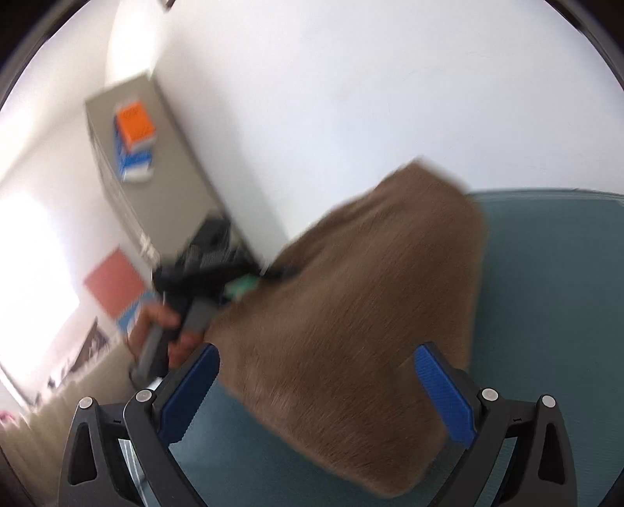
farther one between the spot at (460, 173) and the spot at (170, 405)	The spot at (460, 173).
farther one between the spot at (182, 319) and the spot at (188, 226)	The spot at (188, 226).
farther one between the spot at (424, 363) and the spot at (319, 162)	The spot at (319, 162).
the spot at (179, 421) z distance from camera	6.3 centimeters.
